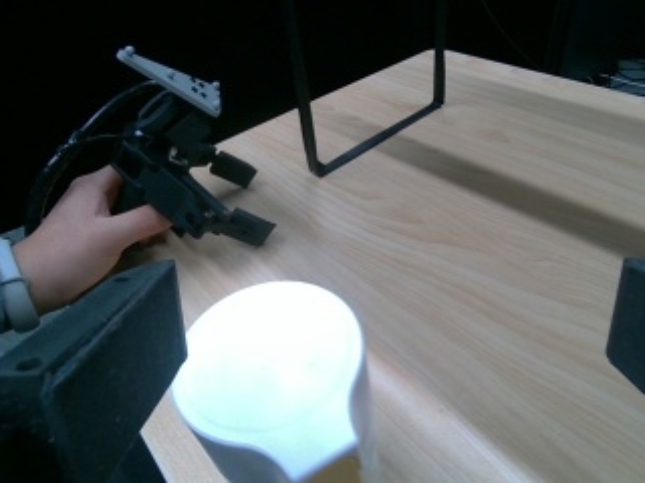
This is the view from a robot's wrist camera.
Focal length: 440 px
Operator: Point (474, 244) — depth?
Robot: 31.2 cm.
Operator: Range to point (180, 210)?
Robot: 29.1 cm.
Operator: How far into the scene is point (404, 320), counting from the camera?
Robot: 26.7 cm.
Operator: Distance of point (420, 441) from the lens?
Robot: 20.8 cm.
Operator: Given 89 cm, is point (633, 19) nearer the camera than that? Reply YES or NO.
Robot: NO.
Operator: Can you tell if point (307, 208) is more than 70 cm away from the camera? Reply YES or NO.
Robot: NO.
